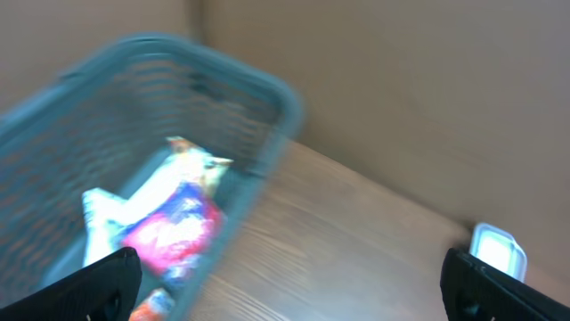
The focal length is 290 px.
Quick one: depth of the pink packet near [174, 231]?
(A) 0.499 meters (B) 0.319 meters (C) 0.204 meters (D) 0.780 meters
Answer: (A) 0.499 meters
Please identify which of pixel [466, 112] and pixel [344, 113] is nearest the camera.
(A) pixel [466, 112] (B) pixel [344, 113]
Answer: (A) pixel [466, 112]
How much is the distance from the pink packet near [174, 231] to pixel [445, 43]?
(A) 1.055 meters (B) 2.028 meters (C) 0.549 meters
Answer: (C) 0.549 meters
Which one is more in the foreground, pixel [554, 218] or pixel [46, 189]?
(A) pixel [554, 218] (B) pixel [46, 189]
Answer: (B) pixel [46, 189]
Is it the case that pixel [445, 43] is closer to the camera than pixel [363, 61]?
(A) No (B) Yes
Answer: (B) Yes
